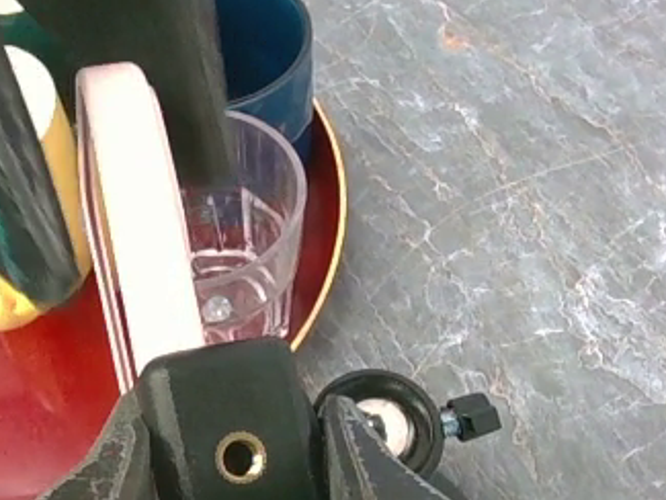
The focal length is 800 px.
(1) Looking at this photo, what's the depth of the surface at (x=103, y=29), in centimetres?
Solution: approximately 16.7 centimetres
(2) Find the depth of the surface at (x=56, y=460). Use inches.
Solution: approximately 12.8 inches
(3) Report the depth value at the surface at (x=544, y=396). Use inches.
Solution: approximately 13.7 inches
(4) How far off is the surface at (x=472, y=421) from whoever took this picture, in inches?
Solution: approximately 6.6 inches
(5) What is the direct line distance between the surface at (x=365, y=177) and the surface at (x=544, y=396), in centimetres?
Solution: approximately 14.2 centimetres
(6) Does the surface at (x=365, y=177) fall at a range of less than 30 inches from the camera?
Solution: yes
